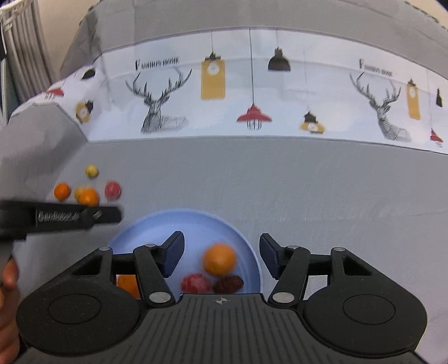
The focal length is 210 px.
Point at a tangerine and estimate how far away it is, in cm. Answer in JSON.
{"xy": [220, 257], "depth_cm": 21.3}
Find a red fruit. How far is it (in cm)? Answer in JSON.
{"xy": [193, 283], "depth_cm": 20.0}
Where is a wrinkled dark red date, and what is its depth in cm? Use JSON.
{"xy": [229, 284], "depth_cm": 20.4}
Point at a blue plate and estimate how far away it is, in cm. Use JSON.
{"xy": [203, 229], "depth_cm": 26.9}
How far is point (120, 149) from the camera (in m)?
0.435
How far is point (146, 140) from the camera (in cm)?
45.0
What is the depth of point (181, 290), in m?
0.217
